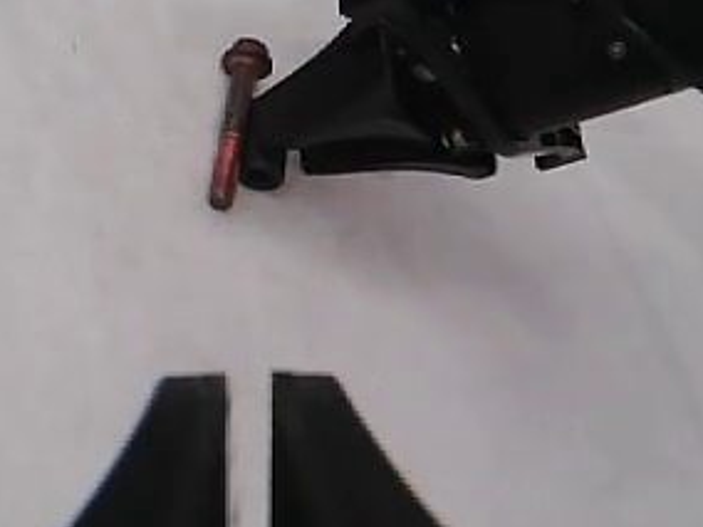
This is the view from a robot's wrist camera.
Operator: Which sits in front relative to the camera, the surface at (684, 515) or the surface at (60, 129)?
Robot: surface at (60, 129)
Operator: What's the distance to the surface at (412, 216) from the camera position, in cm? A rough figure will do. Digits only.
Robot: 50
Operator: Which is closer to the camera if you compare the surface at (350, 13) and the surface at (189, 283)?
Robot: surface at (350, 13)
